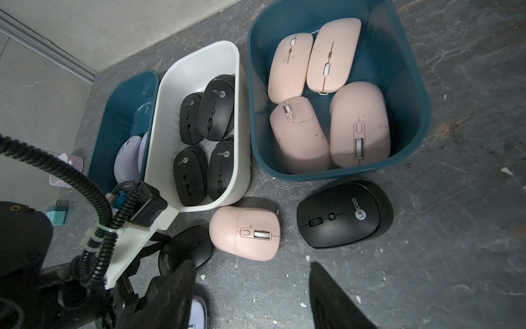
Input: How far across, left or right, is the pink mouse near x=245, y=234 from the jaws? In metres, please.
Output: Left 0.011 m
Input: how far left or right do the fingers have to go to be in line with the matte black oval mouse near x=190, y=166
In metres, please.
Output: Left 0.102 m
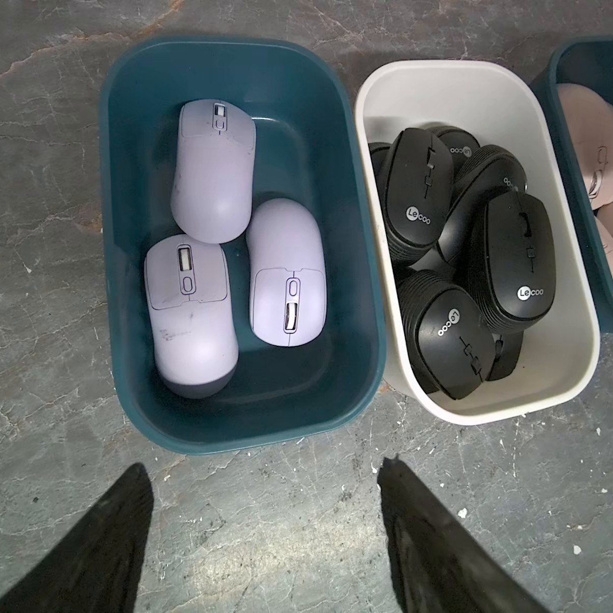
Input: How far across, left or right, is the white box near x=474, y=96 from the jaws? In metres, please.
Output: Right 0.175 m
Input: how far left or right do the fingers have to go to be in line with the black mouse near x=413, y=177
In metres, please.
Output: Right 0.105 m
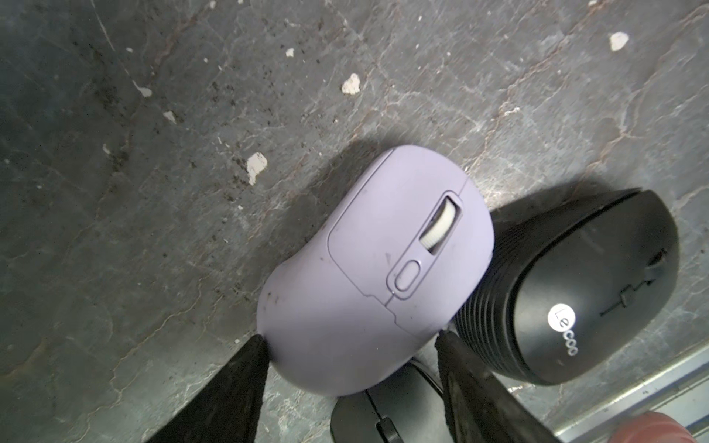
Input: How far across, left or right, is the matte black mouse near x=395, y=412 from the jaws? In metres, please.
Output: Right 0.017 m
